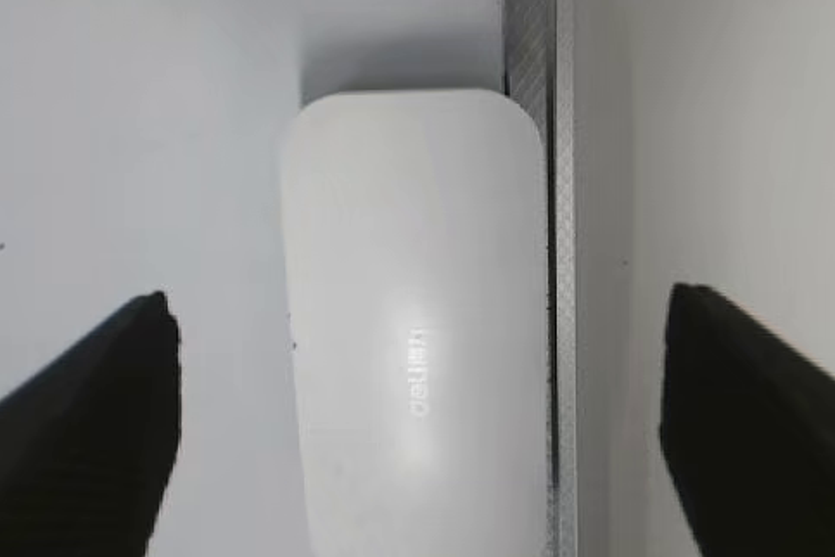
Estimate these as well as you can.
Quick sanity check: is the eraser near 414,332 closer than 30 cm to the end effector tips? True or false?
True
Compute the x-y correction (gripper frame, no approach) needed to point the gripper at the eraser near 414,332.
Right: 0.1 cm; down: 6.7 cm
